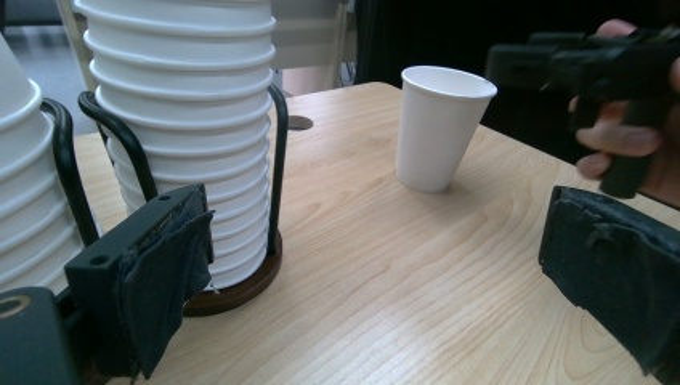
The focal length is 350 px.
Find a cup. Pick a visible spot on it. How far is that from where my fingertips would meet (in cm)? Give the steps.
Where the fingertips would meet: pixel (369, 215), depth: about 11.4 cm
Cup: pixel (446, 95), depth: about 29.5 cm
Ahead = object depth - fingertip depth = 29.5 - 11.4 = 18.1 cm
Right of the fingertips: about 8.1 cm
Down from the fingertips: about -9.0 cm
Straight-line distance = sqrt(ahead^2 + right^2 + down^2) = sqrt(18.1^2 + 8.1^2 + (-9.0)^2) = 21.8 cm
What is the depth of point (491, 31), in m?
1.175
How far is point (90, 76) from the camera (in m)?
1.300
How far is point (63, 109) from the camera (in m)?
0.151
